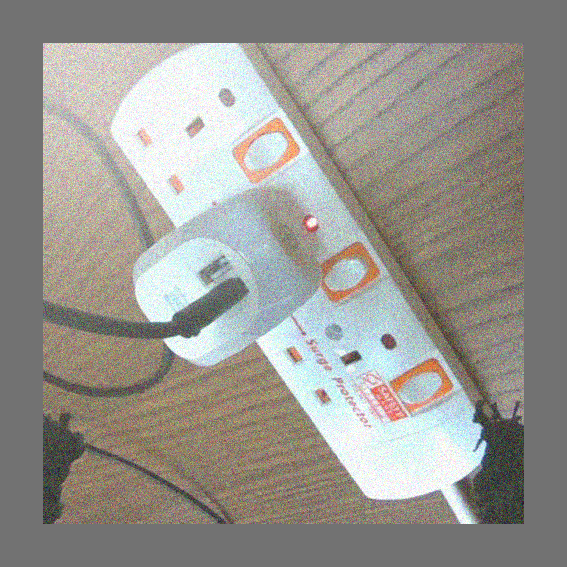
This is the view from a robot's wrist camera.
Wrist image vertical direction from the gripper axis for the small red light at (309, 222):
up
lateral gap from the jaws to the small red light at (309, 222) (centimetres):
right 1
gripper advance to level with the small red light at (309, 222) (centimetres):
8
